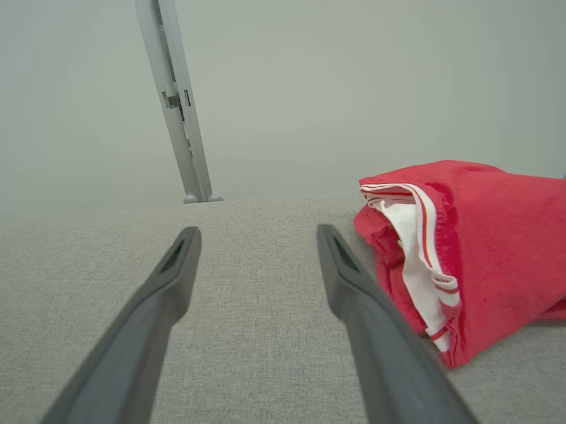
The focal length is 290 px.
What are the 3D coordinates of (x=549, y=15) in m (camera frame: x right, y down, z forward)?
(0.524, -0.388, 0.595)

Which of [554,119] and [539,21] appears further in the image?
[554,119]

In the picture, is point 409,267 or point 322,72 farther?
point 322,72

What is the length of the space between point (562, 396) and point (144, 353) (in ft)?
0.813

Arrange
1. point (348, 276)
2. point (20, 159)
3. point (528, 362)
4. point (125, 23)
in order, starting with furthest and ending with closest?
point (20, 159) → point (125, 23) → point (528, 362) → point (348, 276)

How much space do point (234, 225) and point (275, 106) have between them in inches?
14.96

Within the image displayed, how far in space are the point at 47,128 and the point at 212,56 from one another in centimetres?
45.9

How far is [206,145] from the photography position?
2.254ft

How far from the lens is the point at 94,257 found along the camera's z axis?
31.7 centimetres

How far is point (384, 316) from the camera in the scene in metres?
0.074

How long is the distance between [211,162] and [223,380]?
58.5cm

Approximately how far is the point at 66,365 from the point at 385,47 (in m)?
0.708

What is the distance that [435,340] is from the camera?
0.204 meters

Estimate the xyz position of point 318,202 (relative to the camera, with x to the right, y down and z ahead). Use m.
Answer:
(0.048, -0.013, 0.416)

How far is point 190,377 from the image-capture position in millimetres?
197

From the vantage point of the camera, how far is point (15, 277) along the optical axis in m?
0.292

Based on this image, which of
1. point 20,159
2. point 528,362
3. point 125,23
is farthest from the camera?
point 20,159

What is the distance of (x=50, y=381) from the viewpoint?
0.629ft

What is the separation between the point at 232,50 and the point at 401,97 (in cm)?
37.3

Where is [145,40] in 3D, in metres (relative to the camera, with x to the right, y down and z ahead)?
(-0.290, -0.366, 0.579)

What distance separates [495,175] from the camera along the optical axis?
28.3 cm

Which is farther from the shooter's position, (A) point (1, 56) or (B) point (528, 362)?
(A) point (1, 56)

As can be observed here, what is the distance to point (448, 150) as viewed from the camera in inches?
28.39
